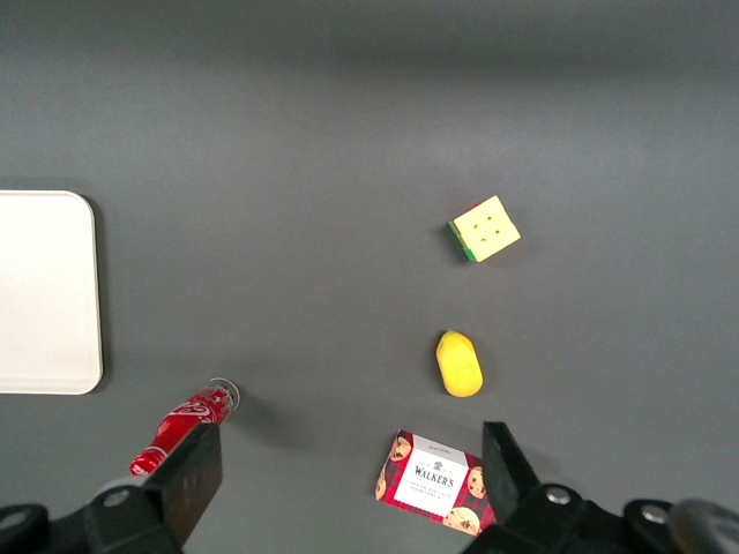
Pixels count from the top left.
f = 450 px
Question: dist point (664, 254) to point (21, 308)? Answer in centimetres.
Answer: ~84.3 cm

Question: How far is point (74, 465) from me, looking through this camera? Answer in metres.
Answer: ~0.609 m

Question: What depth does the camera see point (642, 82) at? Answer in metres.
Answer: ~0.542 m

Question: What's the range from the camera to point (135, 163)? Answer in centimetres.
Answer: ~56.5 cm

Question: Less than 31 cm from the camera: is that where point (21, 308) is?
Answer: no

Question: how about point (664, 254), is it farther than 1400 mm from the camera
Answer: no

